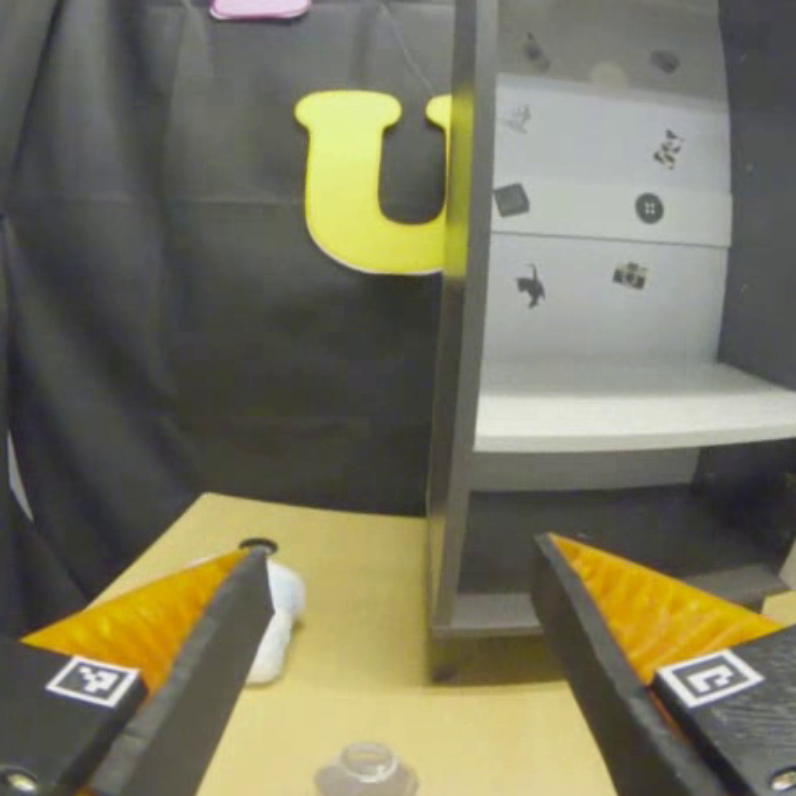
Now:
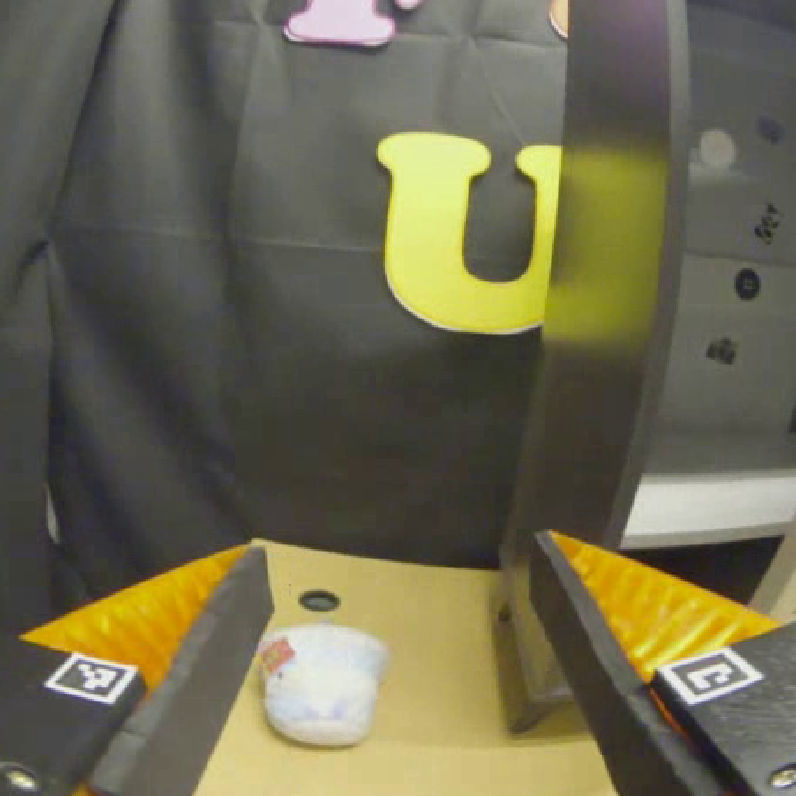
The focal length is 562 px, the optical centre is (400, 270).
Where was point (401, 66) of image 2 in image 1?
[317, 33]
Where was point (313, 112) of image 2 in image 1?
[237, 80]
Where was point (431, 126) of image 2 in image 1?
[346, 85]
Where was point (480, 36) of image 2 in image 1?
[392, 0]
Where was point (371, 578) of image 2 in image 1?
[304, 523]
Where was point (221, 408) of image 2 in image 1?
[163, 359]
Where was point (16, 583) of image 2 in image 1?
out of view
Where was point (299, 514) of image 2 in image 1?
[233, 455]
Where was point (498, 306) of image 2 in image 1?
[413, 247]
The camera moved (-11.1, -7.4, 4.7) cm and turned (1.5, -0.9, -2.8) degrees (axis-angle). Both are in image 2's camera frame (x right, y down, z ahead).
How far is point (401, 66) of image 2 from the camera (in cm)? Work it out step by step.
In image 1: (317, 33)
Lens distortion: too large to triangulate
Depth by eye ≈ 85.5 cm
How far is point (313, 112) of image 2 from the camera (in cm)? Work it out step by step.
In image 1: (237, 80)
Lens distortion: too large to triangulate
Depth by eye ≈ 84.2 cm
